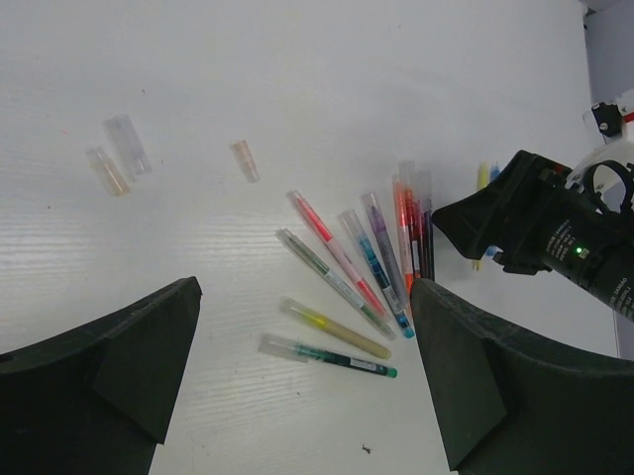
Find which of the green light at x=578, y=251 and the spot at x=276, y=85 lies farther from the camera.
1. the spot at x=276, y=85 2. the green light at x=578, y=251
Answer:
1
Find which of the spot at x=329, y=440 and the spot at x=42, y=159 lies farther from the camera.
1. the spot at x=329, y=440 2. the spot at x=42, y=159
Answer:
1
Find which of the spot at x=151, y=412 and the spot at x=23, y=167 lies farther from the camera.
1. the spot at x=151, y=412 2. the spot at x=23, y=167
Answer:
2
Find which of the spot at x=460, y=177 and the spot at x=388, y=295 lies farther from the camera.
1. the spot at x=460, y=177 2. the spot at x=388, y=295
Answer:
1
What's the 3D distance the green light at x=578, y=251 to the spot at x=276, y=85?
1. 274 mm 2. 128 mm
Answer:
1
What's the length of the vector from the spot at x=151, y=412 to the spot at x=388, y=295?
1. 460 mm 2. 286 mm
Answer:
2
